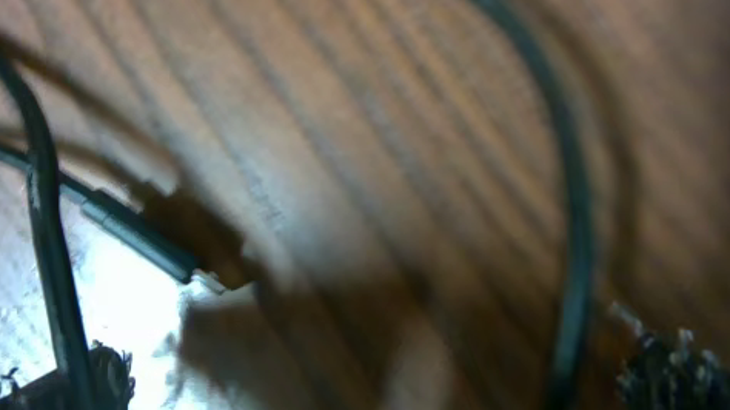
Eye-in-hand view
<question>Find the depth of the point at (584, 390).</question>
<answer>10.1 cm</answer>
<question>Can you tell how far the point at (213, 307) is from the camera?</question>
<answer>11.0 cm</answer>
<question>Give the depth of the point at (418, 407) relative to the camera.</question>
<answer>10.5 cm</answer>
<question>Let me know the depth of the point at (505, 304).</question>
<answer>10.2 cm</answer>
<question>Tell me the distance from the viewpoint to the point at (219, 93).</question>
<answer>10.7 cm</answer>
